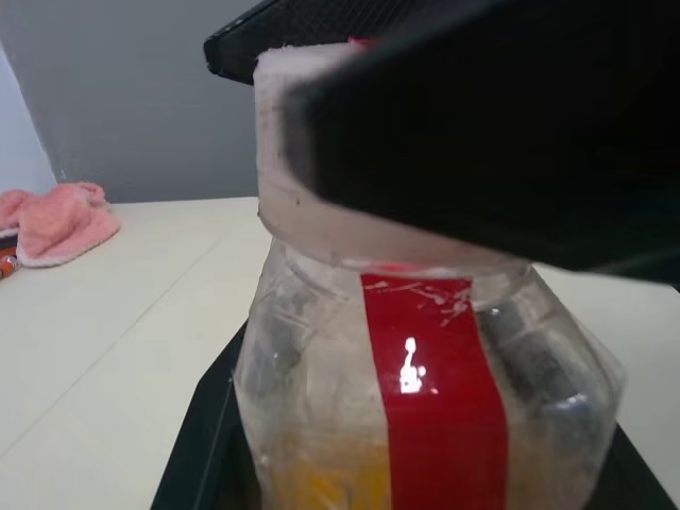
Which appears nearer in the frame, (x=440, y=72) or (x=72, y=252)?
(x=440, y=72)

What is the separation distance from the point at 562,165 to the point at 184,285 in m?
0.372

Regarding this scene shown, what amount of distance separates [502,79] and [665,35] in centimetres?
2.2

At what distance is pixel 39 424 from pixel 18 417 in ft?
0.064

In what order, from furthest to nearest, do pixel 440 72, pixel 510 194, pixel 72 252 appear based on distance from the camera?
pixel 72 252 → pixel 510 194 → pixel 440 72

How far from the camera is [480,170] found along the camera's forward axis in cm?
5.6

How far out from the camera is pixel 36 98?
64.9 cm

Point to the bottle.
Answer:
(425,404)

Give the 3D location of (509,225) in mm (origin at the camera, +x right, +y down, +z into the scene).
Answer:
(26, -5, 63)

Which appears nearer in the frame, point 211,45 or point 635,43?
point 635,43

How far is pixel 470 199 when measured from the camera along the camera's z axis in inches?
2.52

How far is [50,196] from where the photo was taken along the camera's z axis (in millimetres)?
525

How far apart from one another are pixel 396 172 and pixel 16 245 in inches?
22.32

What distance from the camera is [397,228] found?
0.216 feet

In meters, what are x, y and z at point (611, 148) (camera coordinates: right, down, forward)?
(0.038, -0.016, 0.057)

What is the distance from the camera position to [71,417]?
24.7 cm

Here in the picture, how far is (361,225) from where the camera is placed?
2.54 inches

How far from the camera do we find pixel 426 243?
0.067 m
